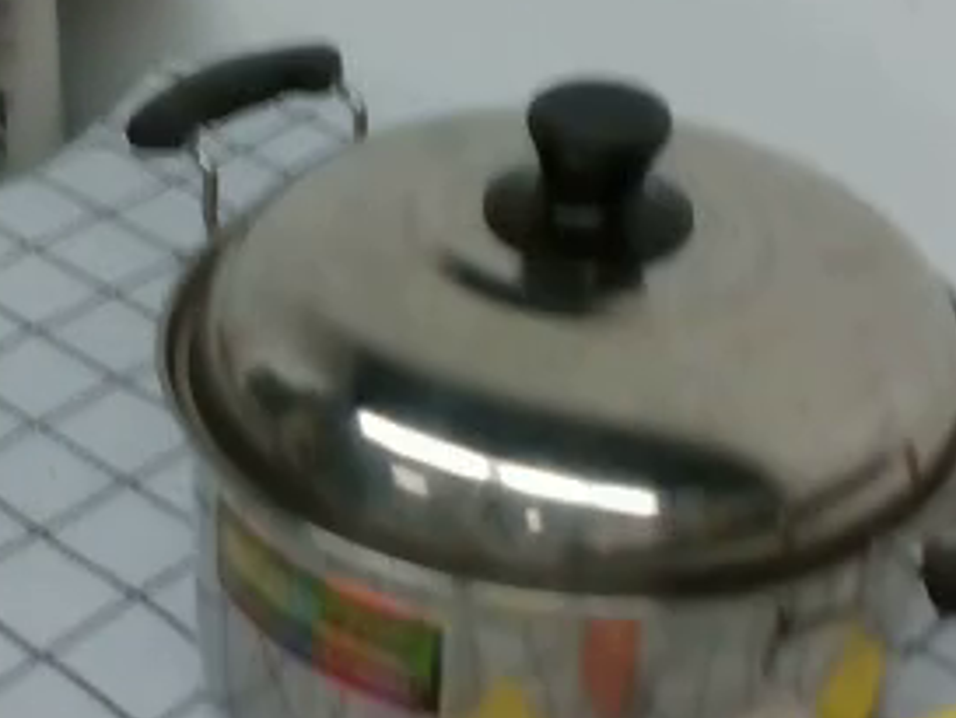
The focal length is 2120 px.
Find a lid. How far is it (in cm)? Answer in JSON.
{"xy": [621, 355], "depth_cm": 50.1}
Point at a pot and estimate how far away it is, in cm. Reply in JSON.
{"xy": [393, 625], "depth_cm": 50.5}
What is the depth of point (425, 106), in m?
0.92
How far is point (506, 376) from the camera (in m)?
0.49
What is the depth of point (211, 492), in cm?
53.2
